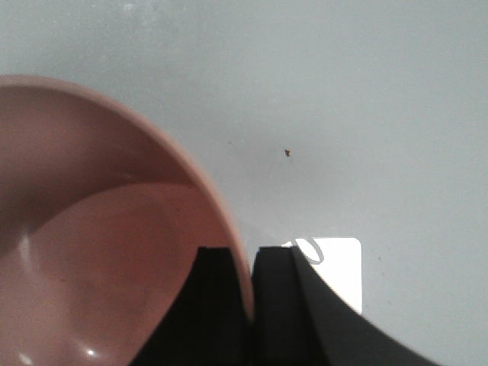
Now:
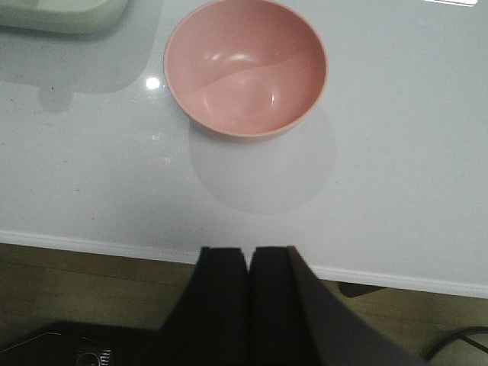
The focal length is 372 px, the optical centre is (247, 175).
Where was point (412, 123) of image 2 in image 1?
[451, 200]
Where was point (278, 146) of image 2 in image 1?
hidden
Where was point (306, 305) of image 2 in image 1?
on the gripper
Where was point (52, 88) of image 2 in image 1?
out of view
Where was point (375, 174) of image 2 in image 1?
[392, 305]
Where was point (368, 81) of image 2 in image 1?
[371, 130]
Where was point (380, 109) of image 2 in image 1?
[394, 183]
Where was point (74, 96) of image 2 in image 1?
out of view
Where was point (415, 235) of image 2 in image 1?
out of view
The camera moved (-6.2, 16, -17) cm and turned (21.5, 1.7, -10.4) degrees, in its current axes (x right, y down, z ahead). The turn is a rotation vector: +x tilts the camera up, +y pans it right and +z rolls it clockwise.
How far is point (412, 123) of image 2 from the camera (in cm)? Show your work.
Match in image 1: (451, 200)
Lens distortion: small
Without the rotation = (451, 200) rotated by (-21.5, -1.7, 10.4) degrees = (439, 390)
Parallax in y = 390 - 123 = 267 px
Pixels from centre = 390 - 175 = 215 px
Depth = (focal length * move down - pixels from centre * move ahead) / parallax = (372 * 16 - 215 * (-17)) / 267 = (5952 - (-3655)) / 267 = 9607 / 267 = 36.0 cm
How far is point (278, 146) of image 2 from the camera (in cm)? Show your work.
Match in image 1: hidden, so can't triangulate
Estimated depth: about 34.6 cm
